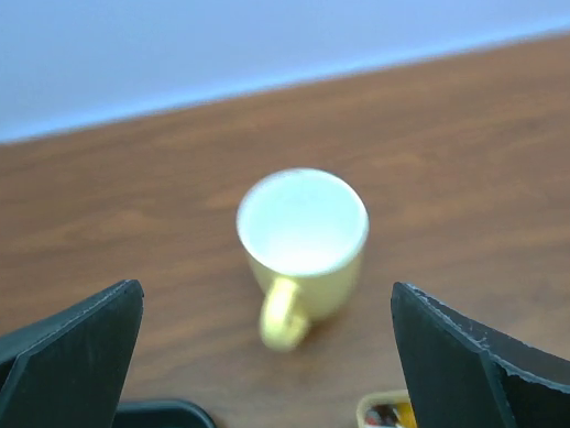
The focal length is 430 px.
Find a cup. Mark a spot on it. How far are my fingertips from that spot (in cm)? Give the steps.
Where the fingertips would meet: at (266, 292), depth ~ 14.8 cm
Cup: at (300, 218), depth ~ 30.1 cm
Forward = object depth - fingertip depth = 30.1 - 14.8 = 15.3 cm
Right of the fingertips ~ 1.6 cm
Down from the fingertips ~ -2.7 cm
Straight-line distance = sqrt(forward**2 + right**2 + down**2) = sqrt(15.3**2 + 1.6**2 + (-2.7)**2) = 15.6 cm
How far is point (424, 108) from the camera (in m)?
0.48
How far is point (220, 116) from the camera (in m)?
0.50
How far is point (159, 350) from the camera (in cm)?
33.9
